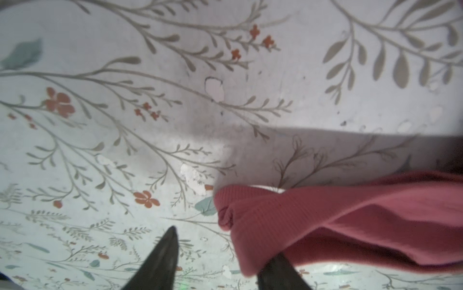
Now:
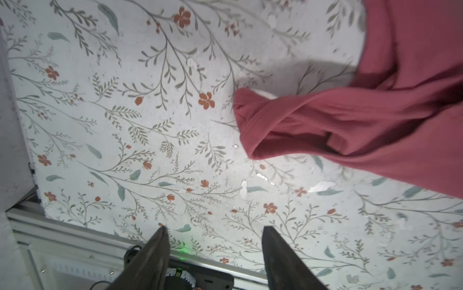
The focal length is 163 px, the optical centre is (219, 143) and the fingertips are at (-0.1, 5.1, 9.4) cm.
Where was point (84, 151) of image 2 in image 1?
[27, 248]
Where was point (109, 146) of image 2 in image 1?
[51, 243]
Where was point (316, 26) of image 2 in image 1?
[304, 88]
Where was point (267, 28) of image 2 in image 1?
[209, 103]
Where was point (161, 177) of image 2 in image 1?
[125, 264]
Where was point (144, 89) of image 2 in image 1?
[57, 193]
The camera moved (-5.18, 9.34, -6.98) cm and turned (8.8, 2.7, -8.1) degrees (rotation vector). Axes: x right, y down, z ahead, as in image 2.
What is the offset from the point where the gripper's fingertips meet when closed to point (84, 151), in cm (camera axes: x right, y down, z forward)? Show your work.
In image 1: (27, 248)
Lens distortion: small
Corrected for the turn = (27, 248) rotated by (-8.8, -2.7, 8.1) degrees = (-34, 261)
Parallax in x = -34 - 84 = -118 px
Pixels from centre = -34 - 219 = -253 px
Depth = (focal length * move right - pixels from centre * move ahead) / parallax = (163 * (-5.18) - (-253) * (-6.98)) / (-118) = (-844.34 - 1765.94) / (-118) = -2610.28 / (-118) = 22.1 cm
Right of the camera = (x - centre x) * depth / focal length = (84 - 219) * 22.1 / 163 = -18.3 cm
Down from the camera = (y - centre y) * depth / focal length = (151 - 143) * 22.1 / 163 = 1.1 cm
From the fingertips = (right, down, depth) - fingertips = (-18.3, 1.1, 22.1) - (-0.1, 5.1, 9.4) = (-18.2, -4.0, 12.7) cm
Would closing now pinch that exact spot? no
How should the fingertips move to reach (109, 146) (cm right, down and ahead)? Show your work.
In image 1: (51, 243)
Lens distortion: small
Corrected for the turn = (51, 243) rotated by (-8.8, -2.7, 8.1) degrees = (-2, 258)
Parallax in y = 258 - 146 = 112 px
Pixels from centre = 258 - 143 = 115 px
Depth = (focal length * move down - pixels from centre * move ahead) / parallax = (163 * 9.34 - 115 * (-6.98)) / 112 = (1522.42 - (-802.7)) / 112 = 2325.12 / 112 = 20.8 cm
Right of the camera = (x - centre x) * depth / focal length = (109 - 219) * 20.8 / 163 = -14.0 cm
Down from the camera = (y - centre y) * depth / focal length = (146 - 143) * 20.8 / 163 = 0.4 cm
From the fingertips = (right, down, depth) - fingertips = (-14.0, 0.4, 20.8) - (-0.1, 5.1, 9.4) = (-13.9, -4.7, 11.4) cm
Would closing now pinch that exact spot? no
